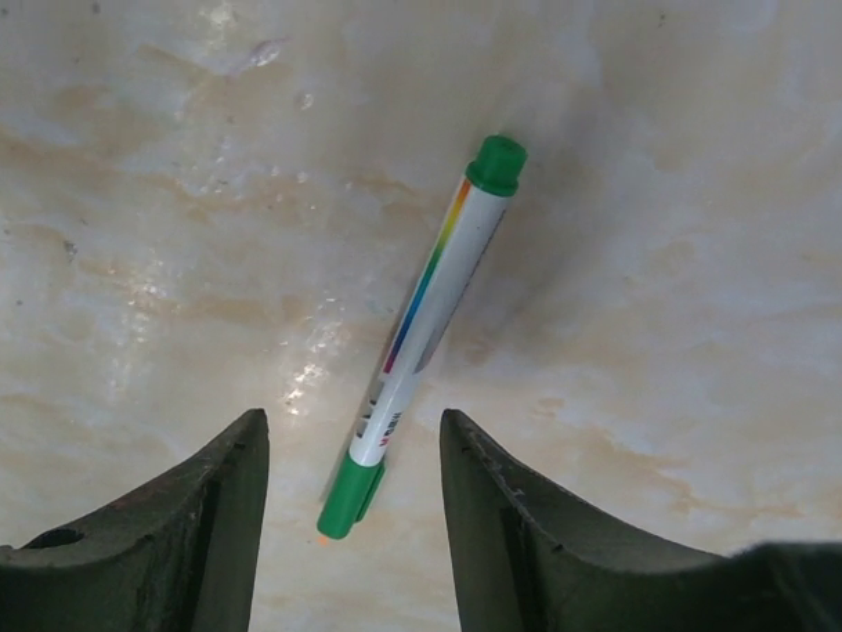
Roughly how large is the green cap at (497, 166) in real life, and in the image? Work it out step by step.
True size ≈ 1.0 cm
Endpoints: (485, 191), (511, 140)
Apparent size = sqrt((511 - 485)^2 + (191 - 140)^2) = 57 px
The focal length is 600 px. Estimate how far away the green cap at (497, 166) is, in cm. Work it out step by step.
Depth = focal length * true size / apparent size = 600 * 1.0 / 57 = 10.5 cm
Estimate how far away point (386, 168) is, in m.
0.123
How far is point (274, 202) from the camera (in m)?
0.131
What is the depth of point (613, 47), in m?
0.103
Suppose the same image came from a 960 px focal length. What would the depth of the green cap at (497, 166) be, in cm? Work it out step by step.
Depth = focal length * true size / apparent size = 960 * 1.0 / 57 = 16.8 cm
